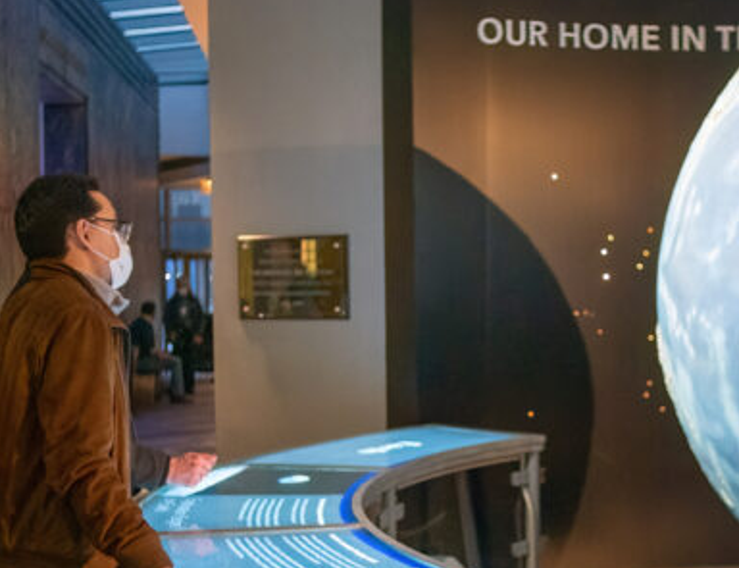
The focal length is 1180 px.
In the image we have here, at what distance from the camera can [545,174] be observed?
19.3 feet

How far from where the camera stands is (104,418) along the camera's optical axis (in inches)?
86.7

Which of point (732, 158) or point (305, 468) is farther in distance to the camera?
point (305, 468)

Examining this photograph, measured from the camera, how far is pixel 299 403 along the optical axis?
19.5 ft

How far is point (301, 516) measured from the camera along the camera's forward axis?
3.20 metres

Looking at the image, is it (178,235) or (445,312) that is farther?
(178,235)

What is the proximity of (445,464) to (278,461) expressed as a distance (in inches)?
24.9

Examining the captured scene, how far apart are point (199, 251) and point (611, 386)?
1981 cm

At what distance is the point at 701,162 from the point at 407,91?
119 inches

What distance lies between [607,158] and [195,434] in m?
7.33

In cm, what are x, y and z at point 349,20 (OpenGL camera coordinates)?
(-10, 128, -581)

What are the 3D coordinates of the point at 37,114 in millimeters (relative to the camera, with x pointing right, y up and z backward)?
(-2774, 1412, -10014)

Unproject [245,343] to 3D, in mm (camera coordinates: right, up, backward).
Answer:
(-634, -306, -6042)

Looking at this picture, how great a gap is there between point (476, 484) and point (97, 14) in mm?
9183

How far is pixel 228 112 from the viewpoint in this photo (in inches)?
238

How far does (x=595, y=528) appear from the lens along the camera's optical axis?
593 cm

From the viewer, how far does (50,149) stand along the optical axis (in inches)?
548

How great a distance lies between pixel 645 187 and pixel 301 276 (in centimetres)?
179

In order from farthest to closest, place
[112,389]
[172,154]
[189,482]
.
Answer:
1. [172,154]
2. [189,482]
3. [112,389]

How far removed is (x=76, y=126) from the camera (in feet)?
44.7

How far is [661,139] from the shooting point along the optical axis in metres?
5.95

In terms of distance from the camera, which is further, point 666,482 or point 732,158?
point 666,482

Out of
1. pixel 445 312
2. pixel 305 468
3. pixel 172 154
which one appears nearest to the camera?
pixel 305 468
